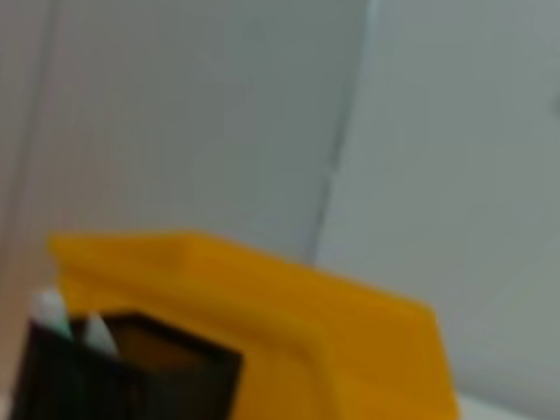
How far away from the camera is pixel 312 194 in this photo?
1030mm

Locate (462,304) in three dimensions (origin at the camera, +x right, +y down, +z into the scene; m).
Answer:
(0.160, 0.083, 1.000)

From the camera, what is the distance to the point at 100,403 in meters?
0.490

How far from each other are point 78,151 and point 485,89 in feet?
1.324

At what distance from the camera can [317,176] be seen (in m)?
1.030

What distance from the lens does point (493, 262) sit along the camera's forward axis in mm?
988

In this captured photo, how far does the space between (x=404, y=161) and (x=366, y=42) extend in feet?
0.376

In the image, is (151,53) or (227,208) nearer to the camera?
(151,53)

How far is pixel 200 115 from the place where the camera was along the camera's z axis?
0.843 m

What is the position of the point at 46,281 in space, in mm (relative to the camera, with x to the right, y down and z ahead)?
(-149, 46, 743)

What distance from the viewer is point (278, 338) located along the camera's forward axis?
579mm

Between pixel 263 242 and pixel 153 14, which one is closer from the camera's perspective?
pixel 153 14

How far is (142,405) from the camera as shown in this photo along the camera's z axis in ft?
1.573

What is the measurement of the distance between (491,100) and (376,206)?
0.465 ft

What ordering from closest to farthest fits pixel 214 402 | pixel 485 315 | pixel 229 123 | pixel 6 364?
pixel 214 402 < pixel 6 364 < pixel 229 123 < pixel 485 315

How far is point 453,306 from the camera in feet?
3.295

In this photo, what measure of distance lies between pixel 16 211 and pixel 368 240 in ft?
1.365

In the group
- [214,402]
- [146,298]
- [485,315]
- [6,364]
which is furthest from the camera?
[485,315]

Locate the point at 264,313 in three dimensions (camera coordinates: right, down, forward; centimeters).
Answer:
(-0.8, 5.2, 58.1)

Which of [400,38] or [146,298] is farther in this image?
[400,38]

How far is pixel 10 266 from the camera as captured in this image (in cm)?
71.1

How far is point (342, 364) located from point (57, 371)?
0.241 meters

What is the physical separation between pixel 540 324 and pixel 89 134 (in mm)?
438
